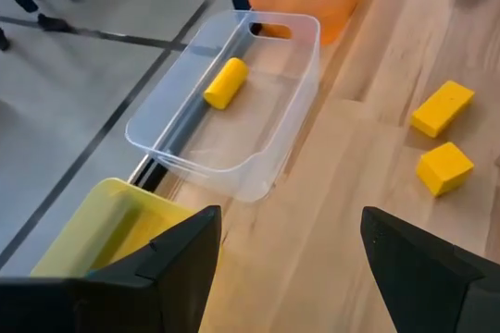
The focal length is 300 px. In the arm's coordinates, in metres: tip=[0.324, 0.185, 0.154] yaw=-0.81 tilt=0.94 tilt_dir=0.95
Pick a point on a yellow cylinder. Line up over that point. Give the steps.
Yellow cylinder: pixel (218, 93)
Spot straight below the gripper: (333, 298)
Gap right in the picture: about -0.110 m
Gap up in the picture: about 0.230 m
Picture right, in the arm's axes = (cos(yaw), sin(yaw)) = (cos(-0.81), sin(-0.81)) = (0.689, -0.724)
Picture up, in the arm's axes = (-sin(yaw), cos(yaw)) = (0.724, 0.689)
Move = gap right * picture right + gap up * picture up = -0.110 * (0.689, -0.724) + 0.230 * (0.724, 0.689) = (0.091, 0.238) m
Target = tip + move = (0.324, 0.185) + (0.091, 0.238) = (0.415, 0.423) m
Distance to move = sqrt(0.091^2 + 0.238^2) = 0.255 m
Lined up to begin with (within 0.02 m)? 0.255 >= 0.02, so no
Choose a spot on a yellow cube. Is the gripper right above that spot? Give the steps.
Yellow cube: pixel (445, 166)
Spot straight below the gripper: (333, 298)
Gap right in the picture: about 0.105 m
Gap up in the picture: about 0.092 m
Picture right, in the arm's axes = (cos(yaw), sin(yaw)) = (cos(-0.81), sin(-0.81)) = (0.689, -0.724)
Picture up, in the arm's axes = (-sin(yaw), cos(yaw)) = (0.724, 0.689)
Move = gap right * picture right + gap up * picture up = 0.105 * (0.689, -0.724) + 0.092 * (0.724, 0.689) = (0.139, -0.013) m
Target = tip + move = (0.324, 0.185) + (0.139, -0.013) = (0.463, 0.172) m
Distance to move = sqrt(0.139^2 + (-0.013)^2) = 0.140 m
Lined up (within 0.02 m)? 0.140 >= 0.02, so no
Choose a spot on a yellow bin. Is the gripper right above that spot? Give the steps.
Yellow bin: pixel (122, 216)
Spot straight below the gripper: (333, 298)
Gap right in the picture: about -0.206 m
Gap up in the picture: about 0.083 m
Picture right, in the arm's axes = (cos(yaw), sin(yaw)) = (cos(-0.81), sin(-0.81)) = (0.689, -0.724)
Picture up, in the arm's axes = (-sin(yaw), cos(yaw)) = (0.724, 0.689)
Move = gap right * picture right + gap up * picture up = -0.206 * (0.689, -0.724) + 0.083 * (0.724, 0.689) = (-0.082, 0.206) m
Target = tip + move = (0.324, 0.185) + (-0.082, 0.206) = (0.242, 0.391) m
Distance to move = sqrt((-0.082)^2 + 0.206^2) = 0.222 m
Lined up (within 0.02 m)? 0.222 >= 0.02, so no
